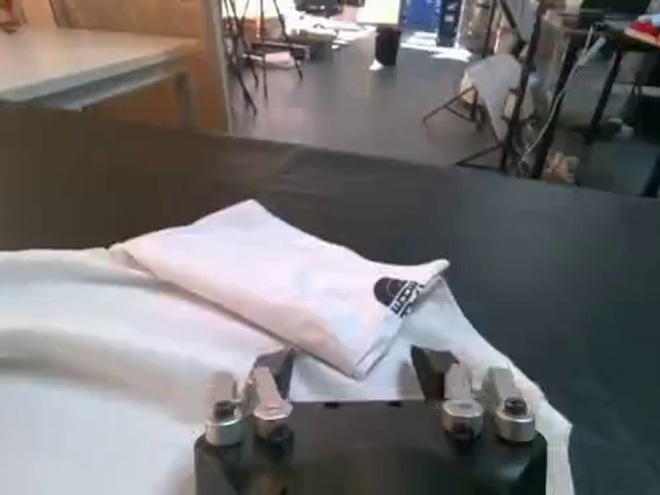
(1) Pick the farther one: point (x=89, y=62) or point (x=304, y=123). Answer in a sentence.
Solution: Between point (x=89, y=62) and point (x=304, y=123), the greater distance from the camera belongs to point (x=304, y=123).
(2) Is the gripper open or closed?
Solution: The gripper is open, with a wide gap between its fingers.
(3) does the camera sit more than 0.4 feet from the small dark neck label at (x=398, y=292)
Solution: yes
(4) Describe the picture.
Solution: A gripper is over white fabric, partly folded and bearing a black printed mark, on a dark surface, with a cluttered room containing tripods and tables behind it.
(5) Is point (x=514, y=73) set back farther from the camera than point (x=256, y=81)?
Solution: no
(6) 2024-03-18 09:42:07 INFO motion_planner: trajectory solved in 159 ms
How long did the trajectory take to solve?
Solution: The trajectory was solved in 159 ms.
(7) Between point (x=256, y=81) and point (x=385, y=38), what's the distance? Answer in a sentence.
Solution: The segment joining point (x=256, y=81) and point (x=385, y=38) has a length of 5.4 feet.
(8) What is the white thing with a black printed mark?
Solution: It looks like a folded piece of white fabric.
